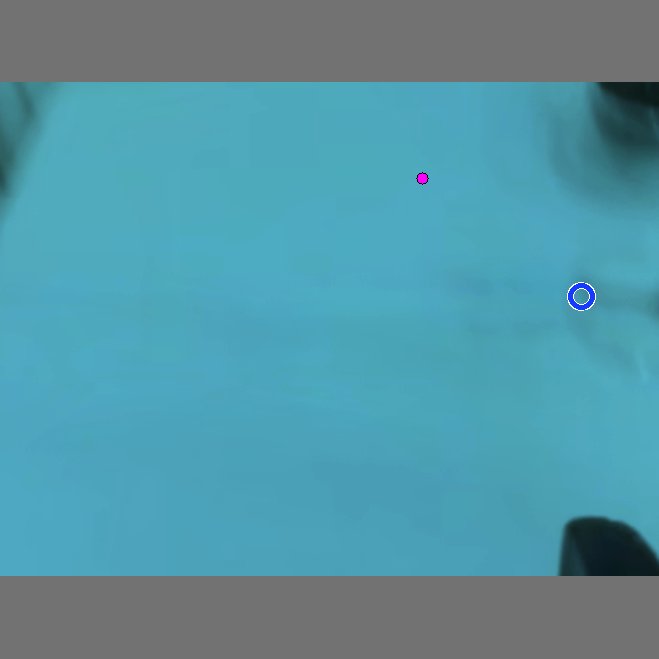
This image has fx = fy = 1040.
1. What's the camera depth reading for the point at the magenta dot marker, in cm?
68.6
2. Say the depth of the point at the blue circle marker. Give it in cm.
63.0
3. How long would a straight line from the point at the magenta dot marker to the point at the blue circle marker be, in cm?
13.2
